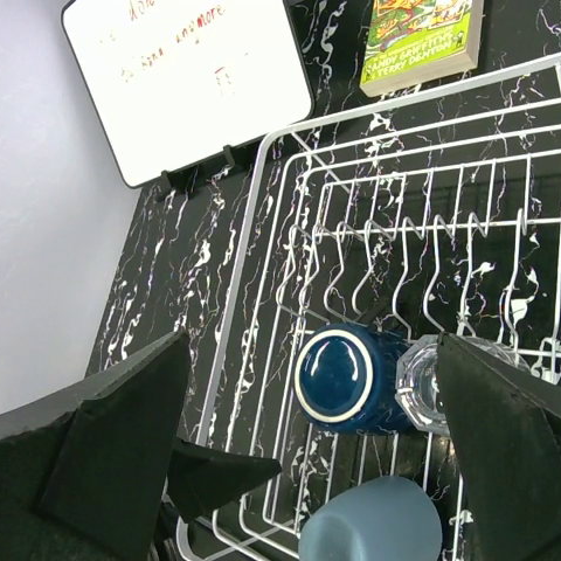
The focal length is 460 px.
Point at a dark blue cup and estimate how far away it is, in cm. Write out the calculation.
Position in the image: (345, 371)
Endpoints: (351, 325), (351, 431)
Span in the image = 431 - 325 = 106 px
Real span ≈ 7.8 cm
Distance = focal length * real span / span in the image = 460 * 7.8 / 106 = 33.8 cm
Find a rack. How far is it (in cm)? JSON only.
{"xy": [458, 224], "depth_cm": 43.3}
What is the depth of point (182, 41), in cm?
62.6
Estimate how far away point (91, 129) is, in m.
0.79
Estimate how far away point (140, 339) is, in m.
0.71
